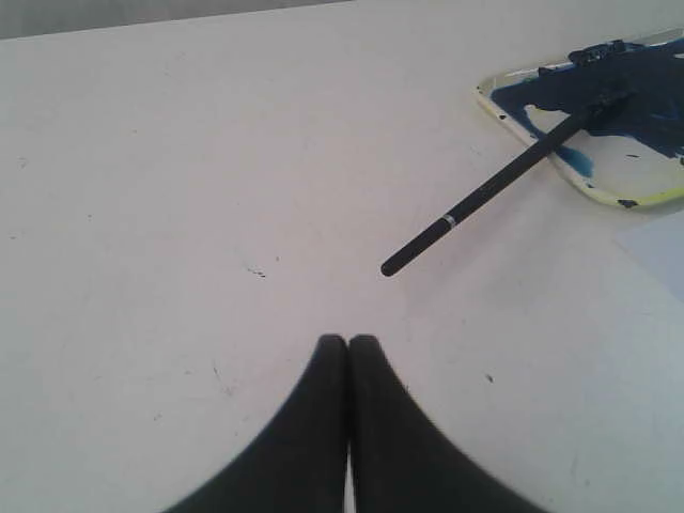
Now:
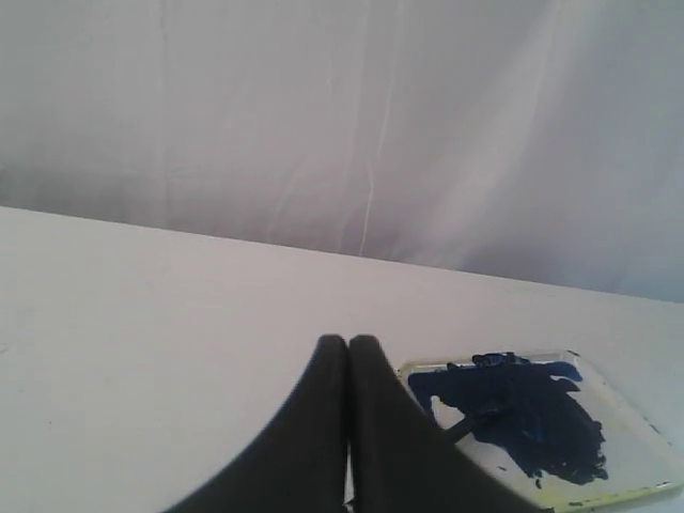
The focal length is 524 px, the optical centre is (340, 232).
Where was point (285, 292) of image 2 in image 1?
[320, 47]
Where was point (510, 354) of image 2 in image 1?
[617, 42]
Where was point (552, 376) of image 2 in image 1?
[676, 55]
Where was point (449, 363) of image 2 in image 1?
[540, 68]
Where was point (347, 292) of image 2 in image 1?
[395, 30]
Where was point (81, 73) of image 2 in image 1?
out of view
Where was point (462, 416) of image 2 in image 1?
[567, 115]
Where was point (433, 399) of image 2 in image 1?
[527, 108]
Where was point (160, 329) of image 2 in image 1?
[185, 111]
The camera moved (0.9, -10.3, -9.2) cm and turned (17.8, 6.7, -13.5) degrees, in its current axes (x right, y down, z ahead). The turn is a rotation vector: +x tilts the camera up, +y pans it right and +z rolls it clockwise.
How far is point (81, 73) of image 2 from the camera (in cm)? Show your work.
Match in image 1: out of view, so can't triangulate
Depth by eye ≈ 73.3 cm
